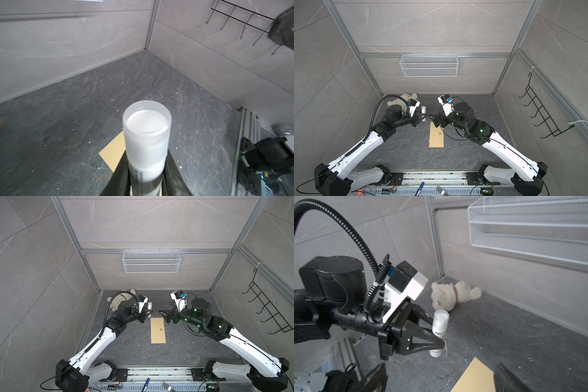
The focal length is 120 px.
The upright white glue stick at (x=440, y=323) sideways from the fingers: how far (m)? 0.001 m to the right.
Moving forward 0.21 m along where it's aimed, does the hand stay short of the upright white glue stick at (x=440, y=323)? No.
